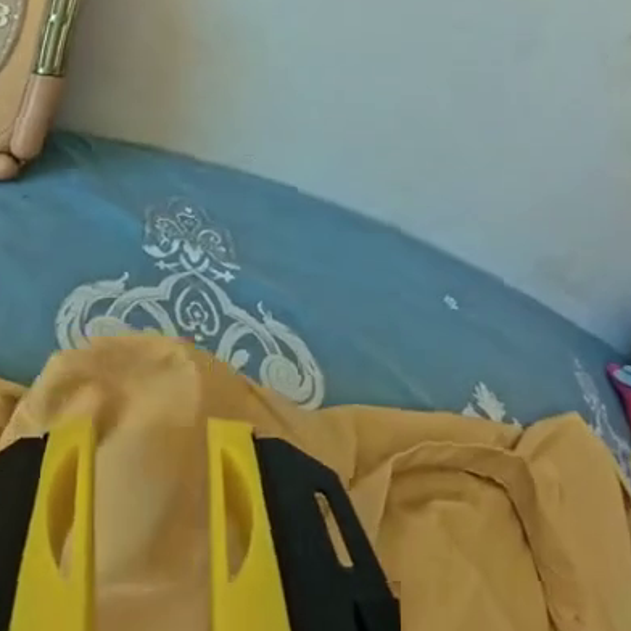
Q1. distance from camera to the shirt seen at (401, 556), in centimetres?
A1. 35.4 centimetres

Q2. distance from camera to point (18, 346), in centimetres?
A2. 30.6 centimetres

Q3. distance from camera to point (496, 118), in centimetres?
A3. 69.2 centimetres

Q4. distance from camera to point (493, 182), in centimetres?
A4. 76.3 centimetres

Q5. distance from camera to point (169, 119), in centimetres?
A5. 59.6 centimetres

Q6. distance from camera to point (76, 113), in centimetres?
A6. 54.9 centimetres

